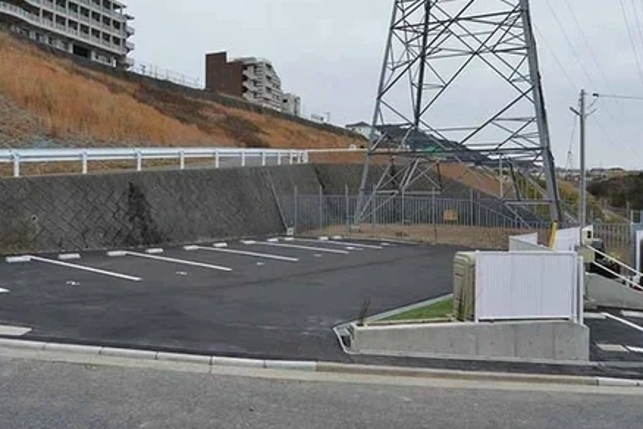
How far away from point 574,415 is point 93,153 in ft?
48.7

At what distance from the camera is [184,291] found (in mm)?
10780

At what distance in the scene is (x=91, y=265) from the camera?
13.2 meters

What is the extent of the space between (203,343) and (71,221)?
9.58 meters

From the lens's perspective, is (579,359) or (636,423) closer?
(636,423)

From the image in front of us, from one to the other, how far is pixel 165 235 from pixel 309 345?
36.8ft

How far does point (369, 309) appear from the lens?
33.4ft

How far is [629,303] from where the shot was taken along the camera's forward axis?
15.0m

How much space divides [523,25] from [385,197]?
26.1 ft

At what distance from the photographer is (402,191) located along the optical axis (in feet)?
79.2

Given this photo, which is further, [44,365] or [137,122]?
[137,122]

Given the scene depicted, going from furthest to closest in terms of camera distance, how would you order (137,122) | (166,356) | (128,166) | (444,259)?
(137,122) > (128,166) > (444,259) > (166,356)

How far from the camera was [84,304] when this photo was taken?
928cm

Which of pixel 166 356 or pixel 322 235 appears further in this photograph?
pixel 322 235

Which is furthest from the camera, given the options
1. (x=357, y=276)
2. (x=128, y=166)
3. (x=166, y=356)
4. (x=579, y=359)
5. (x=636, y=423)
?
(x=128, y=166)

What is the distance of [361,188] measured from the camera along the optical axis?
2398cm

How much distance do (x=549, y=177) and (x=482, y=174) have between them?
15.8 metres

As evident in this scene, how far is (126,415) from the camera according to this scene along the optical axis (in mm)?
5148

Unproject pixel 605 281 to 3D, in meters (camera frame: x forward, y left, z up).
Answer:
(15.13, -6.66, -1.56)

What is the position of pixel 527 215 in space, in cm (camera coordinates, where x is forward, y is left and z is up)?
(2264, -728, -1)

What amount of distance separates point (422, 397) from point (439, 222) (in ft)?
56.6

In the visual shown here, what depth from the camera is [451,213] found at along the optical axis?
23.0 m

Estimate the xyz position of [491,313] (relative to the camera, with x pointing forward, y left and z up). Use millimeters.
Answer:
(8299, -2182, -1272)
